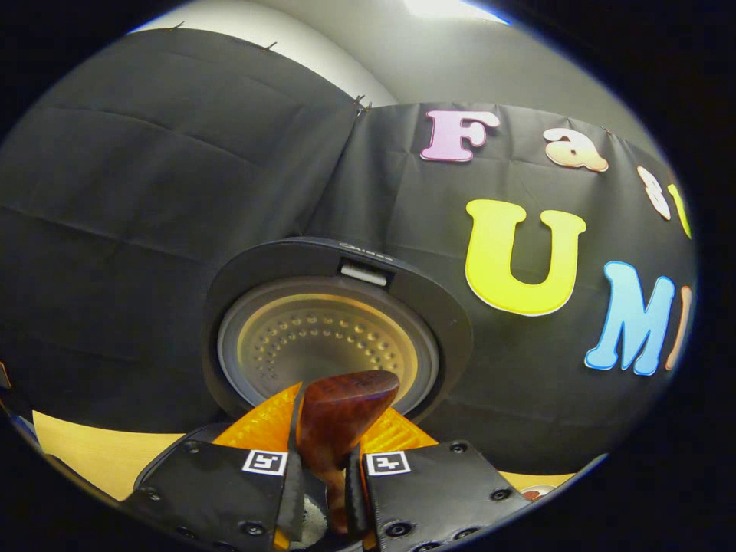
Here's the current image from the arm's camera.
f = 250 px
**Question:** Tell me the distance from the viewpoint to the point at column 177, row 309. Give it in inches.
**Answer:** ~20.1 inches

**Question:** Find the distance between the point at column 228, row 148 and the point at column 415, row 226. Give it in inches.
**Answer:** ~26.3 inches

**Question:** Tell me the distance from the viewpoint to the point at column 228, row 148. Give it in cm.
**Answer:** ~60.7 centimeters

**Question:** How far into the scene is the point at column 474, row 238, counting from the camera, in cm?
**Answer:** ~58.6 centimeters

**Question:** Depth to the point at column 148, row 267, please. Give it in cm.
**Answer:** ~47.7 centimeters

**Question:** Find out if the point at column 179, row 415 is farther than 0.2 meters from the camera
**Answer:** Yes

